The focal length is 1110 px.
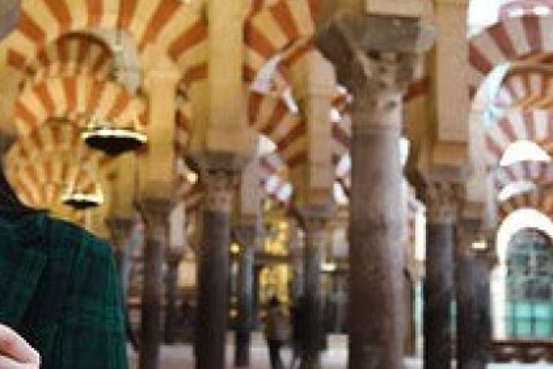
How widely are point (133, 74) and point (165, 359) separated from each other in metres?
6.58

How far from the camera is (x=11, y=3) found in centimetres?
645

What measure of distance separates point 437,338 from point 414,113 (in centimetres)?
214

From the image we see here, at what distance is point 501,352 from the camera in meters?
24.6

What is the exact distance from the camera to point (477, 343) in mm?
16449

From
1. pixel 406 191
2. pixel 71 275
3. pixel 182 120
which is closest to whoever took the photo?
pixel 71 275

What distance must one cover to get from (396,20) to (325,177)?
8.12m

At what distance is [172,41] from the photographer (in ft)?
39.2

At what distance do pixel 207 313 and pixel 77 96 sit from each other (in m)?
6.85

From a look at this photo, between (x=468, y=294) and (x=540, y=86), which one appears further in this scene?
(x=540, y=86)

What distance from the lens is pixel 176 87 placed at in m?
13.4

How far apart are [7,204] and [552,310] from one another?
30.4 m

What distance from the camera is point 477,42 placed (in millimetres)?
13285

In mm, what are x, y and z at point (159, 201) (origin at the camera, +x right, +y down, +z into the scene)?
(-1458, 213, 13790)

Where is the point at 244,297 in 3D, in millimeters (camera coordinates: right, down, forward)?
(-510, 1746, 17440)

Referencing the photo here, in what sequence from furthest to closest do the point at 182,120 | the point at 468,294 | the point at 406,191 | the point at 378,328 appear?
the point at 406,191 > the point at 182,120 > the point at 468,294 > the point at 378,328

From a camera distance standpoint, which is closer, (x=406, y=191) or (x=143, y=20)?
(x=143, y=20)

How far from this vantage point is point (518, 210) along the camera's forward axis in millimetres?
29408

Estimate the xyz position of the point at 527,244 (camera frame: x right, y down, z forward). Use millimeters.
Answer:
(6605, 1574, 30648)

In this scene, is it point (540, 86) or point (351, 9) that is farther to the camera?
point (540, 86)

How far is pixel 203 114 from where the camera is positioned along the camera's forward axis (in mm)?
11079

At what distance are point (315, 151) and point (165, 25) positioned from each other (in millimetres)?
3143

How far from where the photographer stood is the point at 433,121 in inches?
418
